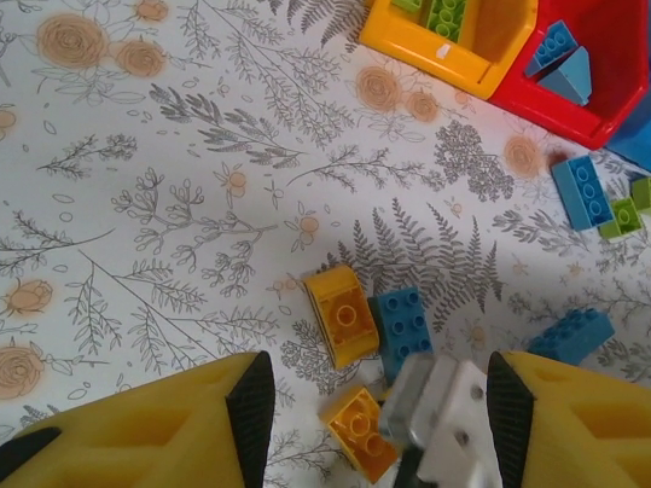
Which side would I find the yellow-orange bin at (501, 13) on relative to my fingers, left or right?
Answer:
right
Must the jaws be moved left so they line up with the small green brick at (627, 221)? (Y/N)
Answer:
N
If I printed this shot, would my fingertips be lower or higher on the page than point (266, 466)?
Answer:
higher
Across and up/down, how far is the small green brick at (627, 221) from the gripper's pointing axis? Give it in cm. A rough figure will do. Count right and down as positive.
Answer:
(23, 13)
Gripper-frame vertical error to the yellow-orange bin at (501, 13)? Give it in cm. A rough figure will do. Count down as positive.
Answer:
-4
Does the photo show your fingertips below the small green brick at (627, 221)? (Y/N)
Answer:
Y
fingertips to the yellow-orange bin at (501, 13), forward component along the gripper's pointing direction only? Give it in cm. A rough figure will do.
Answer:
36
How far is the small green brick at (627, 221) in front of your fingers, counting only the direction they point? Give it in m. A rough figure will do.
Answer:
0.31
